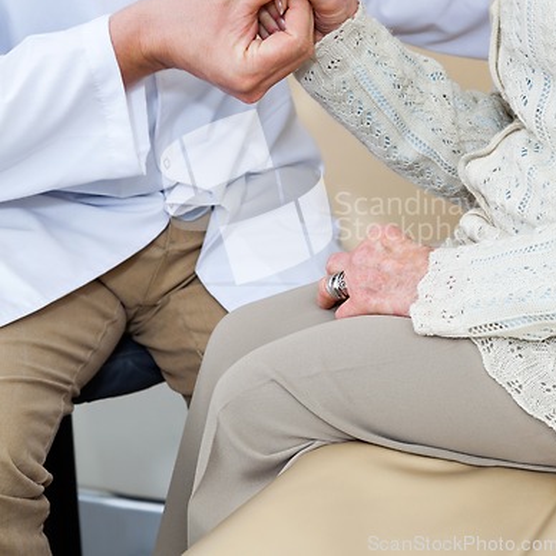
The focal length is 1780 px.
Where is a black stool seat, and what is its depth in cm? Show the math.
Position in the image: (122, 373)
Edges: (75, 401), (151, 356)
Apparent span = sqrt((151 - 75)**2 + (401 - 356)**2) = 88 px
Actual span ~ 7.9 cm
Depth = focal length * actual span / apparent span = 1780 * 7.9 / 88 = 159.8 cm
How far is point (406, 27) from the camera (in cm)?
166.6
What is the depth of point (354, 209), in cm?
200.8
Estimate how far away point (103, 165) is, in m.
1.459
